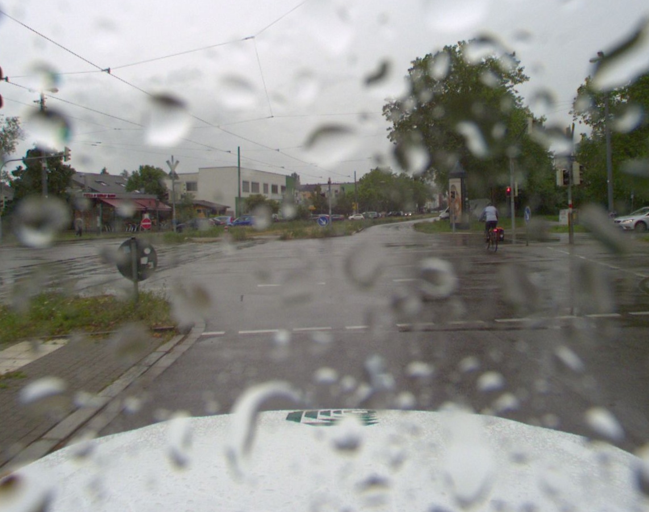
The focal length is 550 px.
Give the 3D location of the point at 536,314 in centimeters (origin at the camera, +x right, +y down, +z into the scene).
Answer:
(301, 80, 798)

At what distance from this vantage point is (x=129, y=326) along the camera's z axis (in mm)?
7150

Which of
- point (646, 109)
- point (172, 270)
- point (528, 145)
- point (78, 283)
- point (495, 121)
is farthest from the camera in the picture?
point (528, 145)

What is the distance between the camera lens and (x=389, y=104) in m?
50.1

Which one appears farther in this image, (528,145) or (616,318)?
(528,145)

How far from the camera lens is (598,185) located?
61601mm

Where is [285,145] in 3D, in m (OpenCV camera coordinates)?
(-2.28, -6.43, 31.51)

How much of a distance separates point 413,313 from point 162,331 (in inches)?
140

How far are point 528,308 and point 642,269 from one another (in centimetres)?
639

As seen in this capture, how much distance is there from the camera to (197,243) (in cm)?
3006

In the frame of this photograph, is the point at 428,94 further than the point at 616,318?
Yes

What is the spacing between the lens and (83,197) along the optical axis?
53.3 meters

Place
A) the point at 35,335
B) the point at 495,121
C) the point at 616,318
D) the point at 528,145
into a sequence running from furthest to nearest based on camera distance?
the point at 528,145 → the point at 495,121 → the point at 616,318 → the point at 35,335

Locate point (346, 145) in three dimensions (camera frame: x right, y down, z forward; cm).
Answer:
(126, -650, 3186)

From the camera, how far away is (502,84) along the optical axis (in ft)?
157

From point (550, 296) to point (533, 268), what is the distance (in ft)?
13.8

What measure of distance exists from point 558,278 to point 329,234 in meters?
20.6

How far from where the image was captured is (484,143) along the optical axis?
4484cm

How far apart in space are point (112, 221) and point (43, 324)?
5759 centimetres

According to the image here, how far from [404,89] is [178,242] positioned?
83.4 feet

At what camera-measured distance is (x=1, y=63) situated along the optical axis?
501cm

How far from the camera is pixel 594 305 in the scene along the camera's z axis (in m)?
8.73

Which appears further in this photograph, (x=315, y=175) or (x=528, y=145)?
(x=528, y=145)
